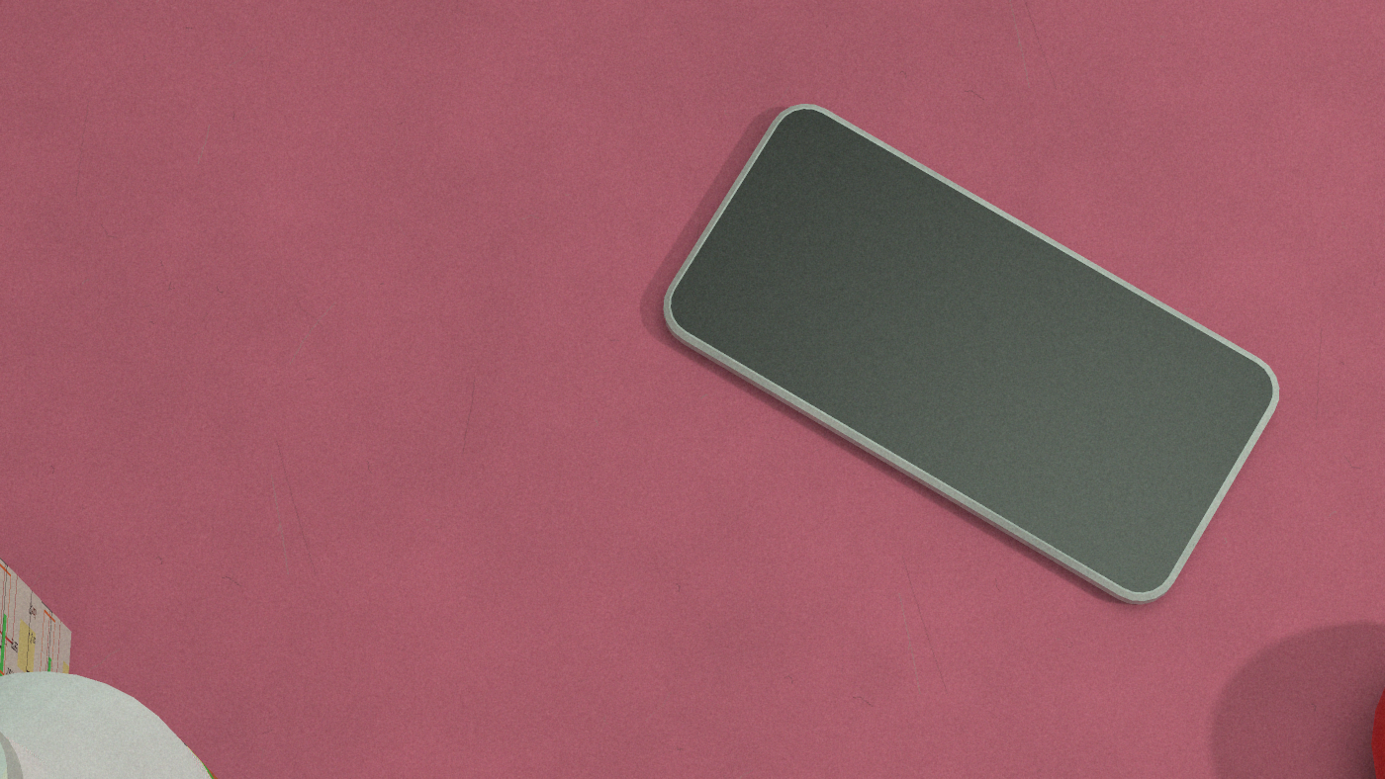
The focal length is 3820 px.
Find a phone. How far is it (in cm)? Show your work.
Pixel: (971, 353)
Opposite edges: (721, 204), (1222, 498)
Span in the image = sqrt((1222 - 721)^2 + (498 - 204)^2) = 581 px
True span ≈ 15.3 cm
Distance from the camera = focal length * true span / span in the image = 3820 * 15.3 / 581 = 100.6 cm
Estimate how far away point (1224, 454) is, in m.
1.00
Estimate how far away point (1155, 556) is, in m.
1.00
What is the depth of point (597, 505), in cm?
100.9
